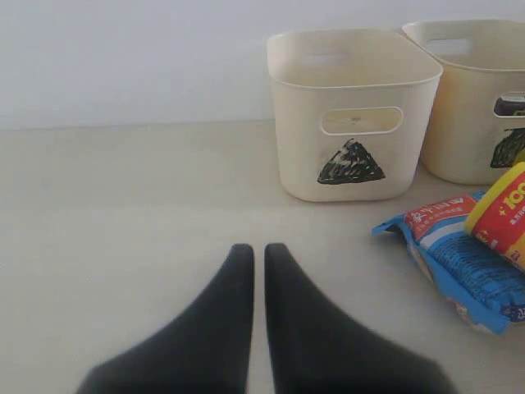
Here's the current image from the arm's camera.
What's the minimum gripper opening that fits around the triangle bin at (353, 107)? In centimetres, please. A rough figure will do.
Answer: 16
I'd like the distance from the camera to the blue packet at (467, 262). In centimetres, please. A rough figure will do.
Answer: 31
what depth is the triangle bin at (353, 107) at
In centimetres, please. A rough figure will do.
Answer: 38
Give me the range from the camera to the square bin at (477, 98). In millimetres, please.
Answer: 413
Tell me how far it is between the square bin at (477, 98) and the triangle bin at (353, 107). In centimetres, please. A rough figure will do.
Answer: 14
